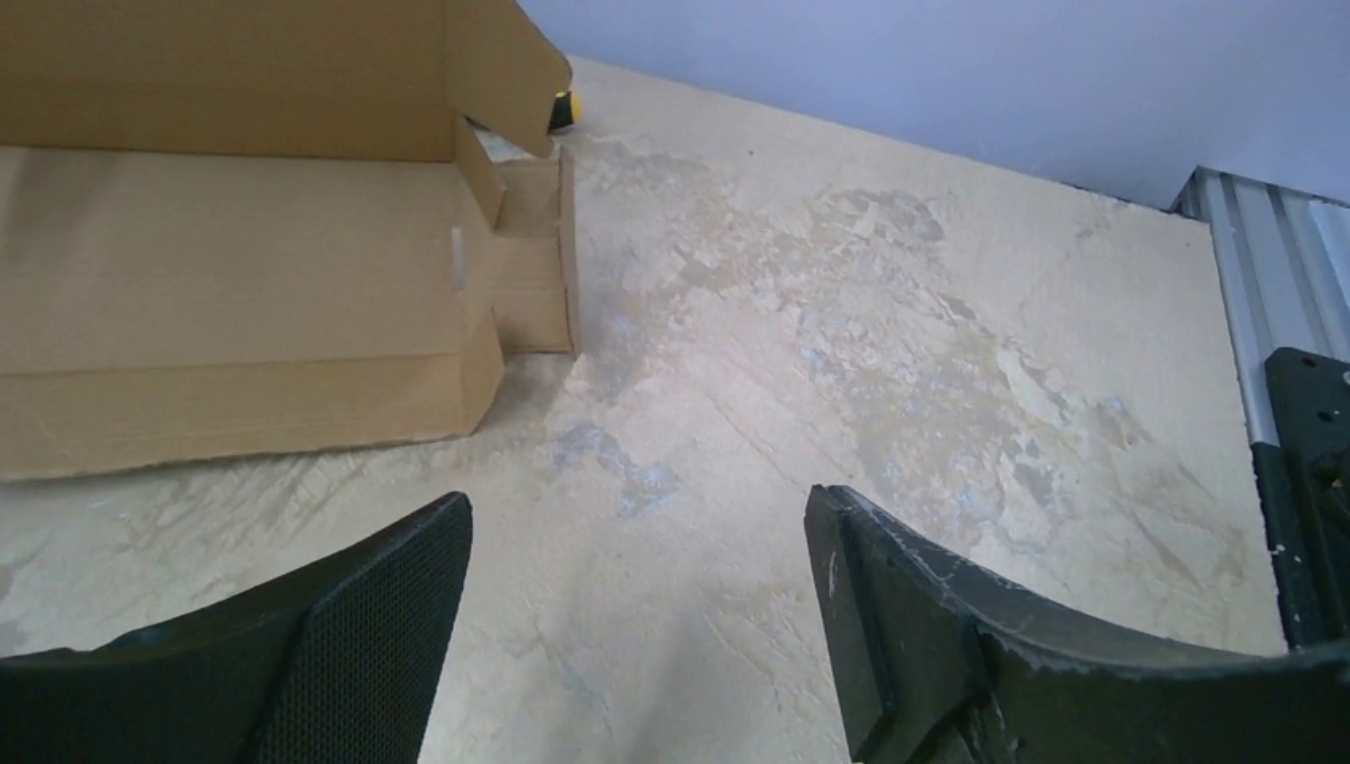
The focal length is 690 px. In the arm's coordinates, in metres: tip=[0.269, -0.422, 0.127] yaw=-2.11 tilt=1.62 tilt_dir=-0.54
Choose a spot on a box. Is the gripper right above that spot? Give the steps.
Box: pixel (255, 298)
Where the gripper would land: (648, 697)
Offset right in the picture: about -0.176 m
Offset up in the picture: about 0.148 m
Picture right, in the arm's axes = (cos(yaw), sin(yaw)) = (cos(-2.11), sin(-2.11)) = (-0.513, -0.858)
Picture up, in the arm's axes = (-sin(yaw), cos(yaw)) = (0.858, -0.513)
Move = offset right * picture right + offset up * picture up = -0.176 * (-0.513, -0.858) + 0.148 * (0.858, -0.513) = (0.217, 0.075) m
Target = tip + move = (0.269, -0.422) + (0.217, 0.075) = (0.486, -0.347) m
Length of the move = sqrt(0.217^2 + 0.075^2) = 0.230 m
Lined up (within 0.02 m)? 0.230 >= 0.02, so no
